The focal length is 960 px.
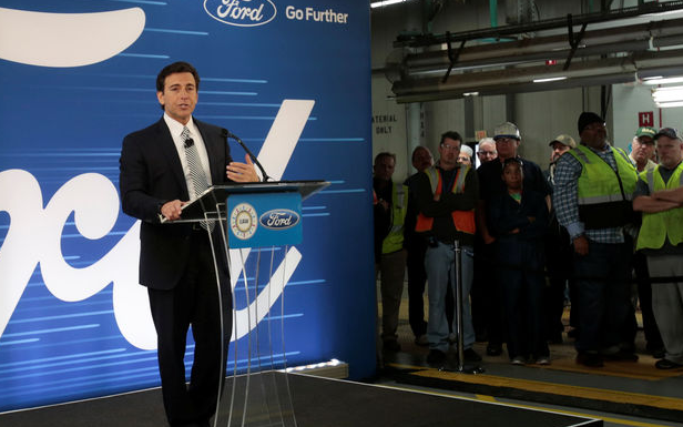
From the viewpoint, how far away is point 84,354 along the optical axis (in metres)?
5.23

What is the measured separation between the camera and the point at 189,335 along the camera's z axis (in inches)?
221

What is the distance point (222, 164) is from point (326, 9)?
240 cm

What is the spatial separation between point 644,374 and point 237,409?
11.6 ft

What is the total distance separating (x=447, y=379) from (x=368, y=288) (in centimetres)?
79

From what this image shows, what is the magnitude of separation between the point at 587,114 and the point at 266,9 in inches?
88.5

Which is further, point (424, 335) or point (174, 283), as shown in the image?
point (424, 335)

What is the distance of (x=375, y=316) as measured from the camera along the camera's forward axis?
6400 mm

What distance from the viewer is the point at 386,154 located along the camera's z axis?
8.09m

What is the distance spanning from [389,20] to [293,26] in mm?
10198

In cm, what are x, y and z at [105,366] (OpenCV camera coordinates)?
(-129, 84, 531)

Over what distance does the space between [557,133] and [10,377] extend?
10004 millimetres

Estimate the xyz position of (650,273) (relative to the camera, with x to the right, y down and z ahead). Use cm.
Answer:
(210, 41, 646)

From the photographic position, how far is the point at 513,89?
813cm

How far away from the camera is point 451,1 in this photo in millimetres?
14540

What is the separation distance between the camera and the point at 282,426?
3756mm

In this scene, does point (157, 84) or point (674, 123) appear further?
point (674, 123)

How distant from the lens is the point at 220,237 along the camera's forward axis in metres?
3.90

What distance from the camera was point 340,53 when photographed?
623 centimetres

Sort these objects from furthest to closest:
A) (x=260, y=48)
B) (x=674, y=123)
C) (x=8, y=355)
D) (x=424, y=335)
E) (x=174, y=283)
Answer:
(x=674, y=123), (x=424, y=335), (x=260, y=48), (x=8, y=355), (x=174, y=283)

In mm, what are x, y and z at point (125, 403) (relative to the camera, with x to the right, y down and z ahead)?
(-1122, 987, 5029)

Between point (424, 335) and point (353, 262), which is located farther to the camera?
point (424, 335)

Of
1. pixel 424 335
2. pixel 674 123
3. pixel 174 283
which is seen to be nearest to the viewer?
pixel 174 283
